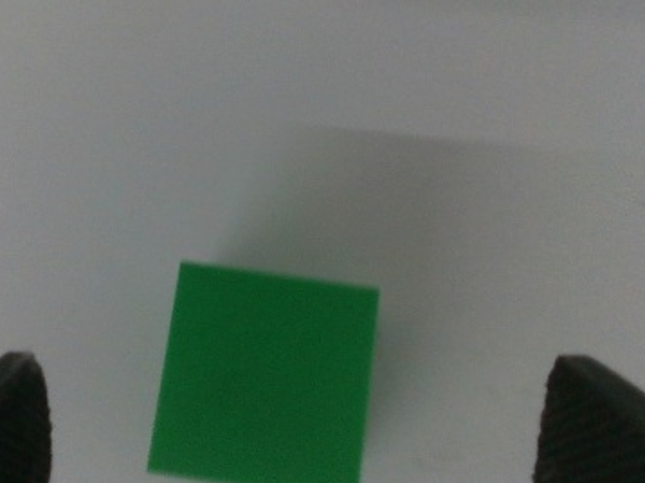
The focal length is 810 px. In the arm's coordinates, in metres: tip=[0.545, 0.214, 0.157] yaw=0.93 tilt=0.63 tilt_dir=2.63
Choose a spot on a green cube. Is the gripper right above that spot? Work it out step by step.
Green cube: at (262, 381)
Spot straight below the gripper: (309, 413)
Gap right in the picture ~ -0.011 m
Gap up in the picture ~ 0.008 m
Picture right, in the arm's axes = (cos(yaw), sin(yaw)) = (cos(0.93), sin(0.93)) = (0.598, 0.802)
Picture up, in the arm's axes = (-sin(yaw), cos(yaw)) = (-0.802, 0.598)
Move = gap right * picture right + gap up * picture up = -0.011 * (0.598, 0.802) + 0.008 * (-0.802, 0.598) = (-0.013, -0.004) m
New position = tip + move = (0.545, 0.214) + (-0.013, -0.004) = (0.532, 0.210) m
Length of the move = sqrt((-0.013)**2 + (-0.004)**2) = 0.014 m
Lined up (within 0.02 m)? 0.014 < 0.02, so yes
